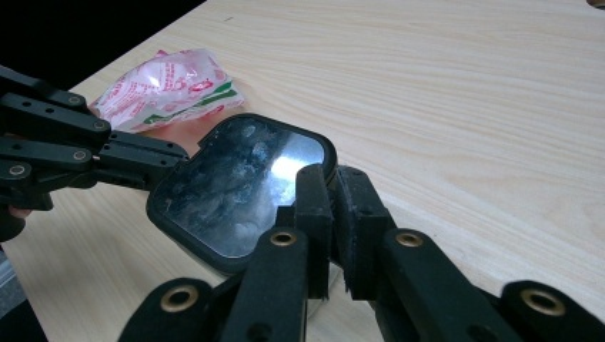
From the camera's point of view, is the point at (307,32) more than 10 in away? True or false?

true

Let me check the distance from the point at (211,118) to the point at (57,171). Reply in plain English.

The distance of the point at (211,118) from the point at (57,171) is about 7.2 in.

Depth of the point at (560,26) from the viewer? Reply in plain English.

Looking through the camera, the point at (560,26) is about 11.5 in away.

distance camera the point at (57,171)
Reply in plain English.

The range from the camera to the point at (57,171) is 5.7 in.

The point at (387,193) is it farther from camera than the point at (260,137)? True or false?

true

